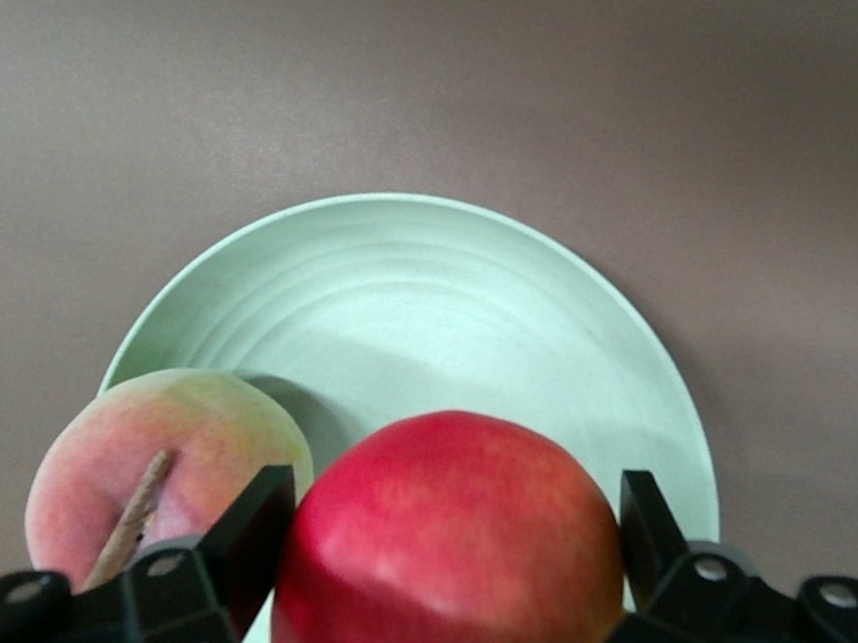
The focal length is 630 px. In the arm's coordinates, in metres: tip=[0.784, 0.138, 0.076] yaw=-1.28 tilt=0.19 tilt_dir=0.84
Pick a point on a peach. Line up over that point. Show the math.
Peach: pixel (221, 429)
Where the gripper would land: (463, 489)
Gap right in the picture ≈ -0.078 m
Gap up in the picture ≈ 0.011 m
Picture right, in the arm's axes = (cos(yaw), sin(yaw)) = (cos(-1.28), sin(-1.28)) = (0.287, -0.958)
Picture up, in the arm's axes = (-sin(yaw), cos(yaw)) = (0.958, 0.287)
Move = gap right · picture right + gap up · picture up = -0.078 · (0.287, -0.958) + 0.011 · (0.958, 0.287) = (-0.012, 0.078) m
Target = tip + move = (0.784, 0.138) + (-0.012, 0.078) = (0.772, 0.216) m
Length of the move = √((-0.012)² + 0.078²) = 0.079 m
Lined up already (within 0.02 m)? 0.079 ≥ 0.02, so no
